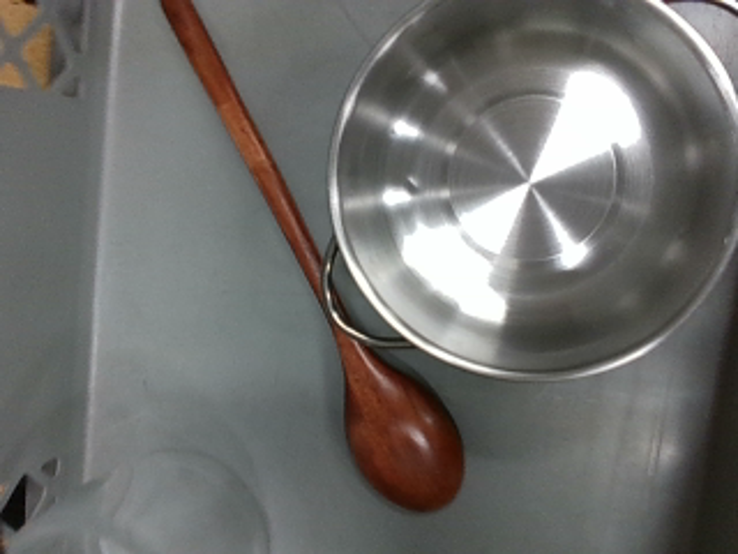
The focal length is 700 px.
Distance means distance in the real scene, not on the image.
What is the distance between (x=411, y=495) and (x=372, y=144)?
135 mm

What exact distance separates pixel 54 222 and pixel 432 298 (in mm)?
153

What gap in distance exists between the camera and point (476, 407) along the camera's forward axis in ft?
0.91

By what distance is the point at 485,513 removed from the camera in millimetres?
280

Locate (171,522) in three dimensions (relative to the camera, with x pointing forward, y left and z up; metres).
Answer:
(0.307, 0.090, -0.107)

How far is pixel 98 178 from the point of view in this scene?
302 millimetres

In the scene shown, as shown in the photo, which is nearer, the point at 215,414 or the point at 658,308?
the point at 658,308

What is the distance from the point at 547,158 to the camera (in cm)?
25.8

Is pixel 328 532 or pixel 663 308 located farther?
pixel 328 532

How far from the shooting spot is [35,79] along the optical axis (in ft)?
0.86

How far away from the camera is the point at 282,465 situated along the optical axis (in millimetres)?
299

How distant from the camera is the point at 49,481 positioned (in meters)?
0.30

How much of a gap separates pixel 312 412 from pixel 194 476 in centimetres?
6.2

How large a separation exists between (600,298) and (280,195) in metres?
0.13

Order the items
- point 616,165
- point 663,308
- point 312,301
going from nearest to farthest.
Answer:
point 663,308, point 616,165, point 312,301

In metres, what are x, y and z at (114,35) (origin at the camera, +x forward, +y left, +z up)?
(0.297, 0.112, 0.100)

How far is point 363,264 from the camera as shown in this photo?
227mm

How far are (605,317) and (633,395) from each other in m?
0.04

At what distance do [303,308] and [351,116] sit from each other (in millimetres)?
94

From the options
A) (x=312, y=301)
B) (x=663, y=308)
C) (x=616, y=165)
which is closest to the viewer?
(x=663, y=308)

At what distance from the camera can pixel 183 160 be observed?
29.5cm

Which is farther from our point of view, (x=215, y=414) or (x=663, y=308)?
(x=215, y=414)

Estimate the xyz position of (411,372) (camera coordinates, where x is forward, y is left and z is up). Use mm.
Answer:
(279, -12, -38)
